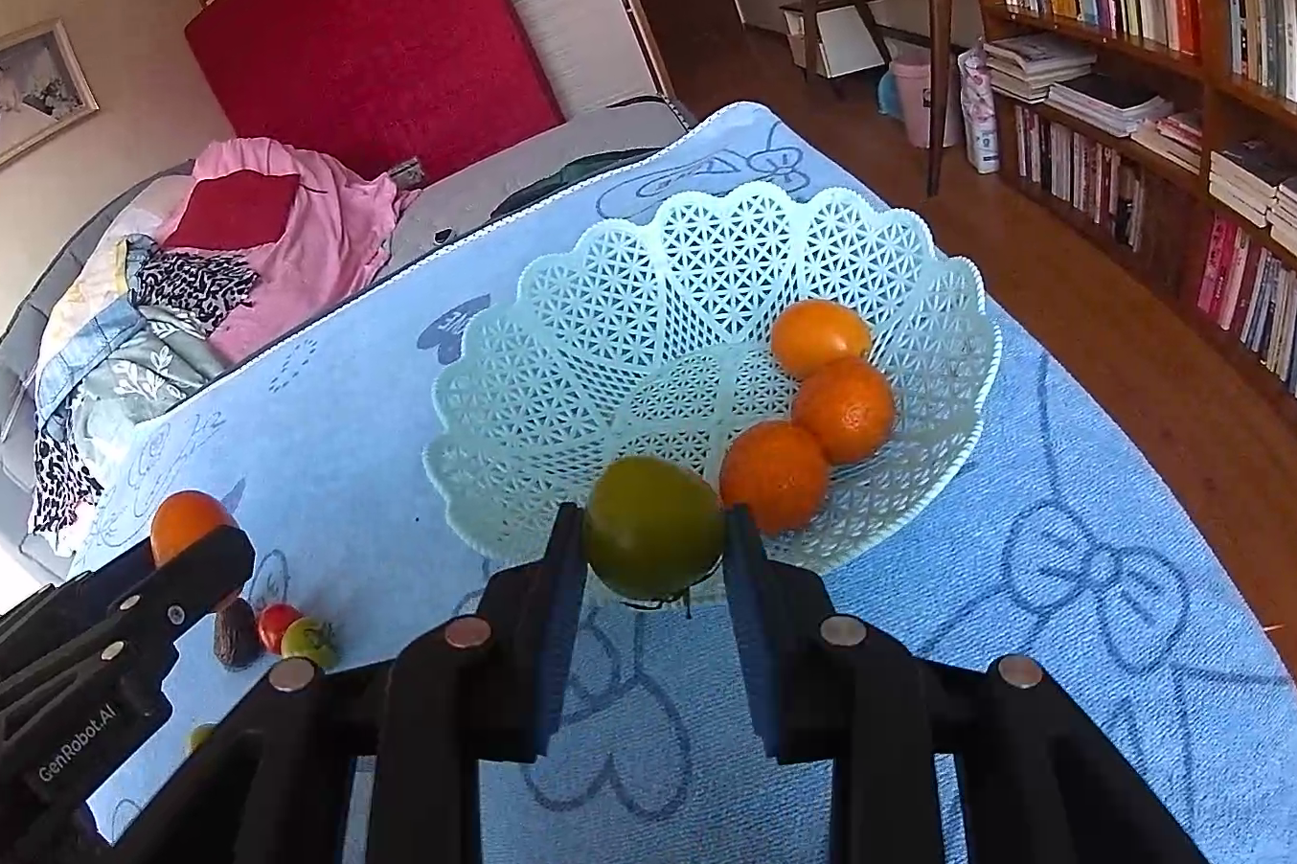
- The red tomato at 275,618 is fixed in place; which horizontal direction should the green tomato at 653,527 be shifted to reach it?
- left
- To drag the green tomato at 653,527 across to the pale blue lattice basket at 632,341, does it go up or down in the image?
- up
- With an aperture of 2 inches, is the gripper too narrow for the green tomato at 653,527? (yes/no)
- no
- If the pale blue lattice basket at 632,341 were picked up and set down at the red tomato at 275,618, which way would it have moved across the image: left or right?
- left
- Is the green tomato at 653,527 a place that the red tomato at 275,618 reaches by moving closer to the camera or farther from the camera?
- closer
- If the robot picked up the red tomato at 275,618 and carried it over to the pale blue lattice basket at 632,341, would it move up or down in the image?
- up
